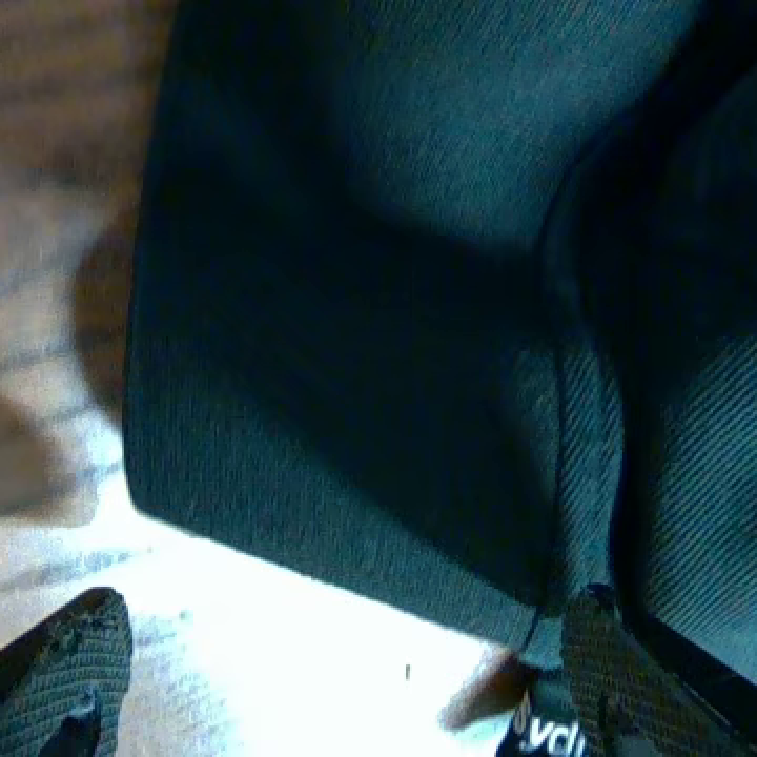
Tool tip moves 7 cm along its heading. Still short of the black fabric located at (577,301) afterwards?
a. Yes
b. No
b
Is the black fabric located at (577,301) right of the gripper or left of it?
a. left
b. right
b
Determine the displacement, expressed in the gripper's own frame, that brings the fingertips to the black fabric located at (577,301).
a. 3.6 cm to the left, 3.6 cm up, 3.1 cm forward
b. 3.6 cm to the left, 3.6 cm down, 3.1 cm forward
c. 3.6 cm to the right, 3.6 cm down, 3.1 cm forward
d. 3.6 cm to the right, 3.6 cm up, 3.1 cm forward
d
